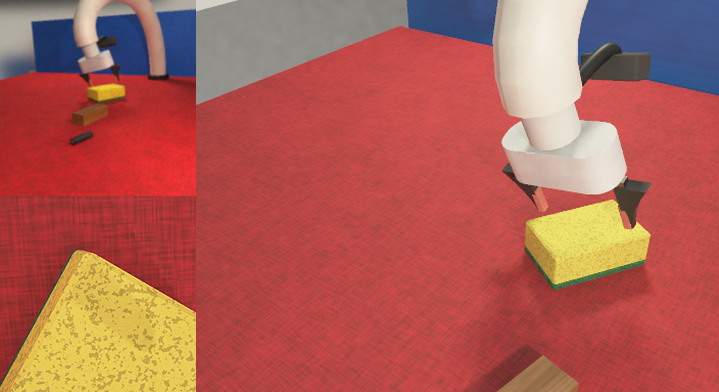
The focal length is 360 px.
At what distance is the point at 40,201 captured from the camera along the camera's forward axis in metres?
0.153

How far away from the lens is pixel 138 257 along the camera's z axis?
164mm

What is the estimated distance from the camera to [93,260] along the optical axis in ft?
0.400

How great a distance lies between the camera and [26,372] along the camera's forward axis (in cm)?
12.4

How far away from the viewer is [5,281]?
15.5cm

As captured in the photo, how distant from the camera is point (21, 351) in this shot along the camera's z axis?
0.147m
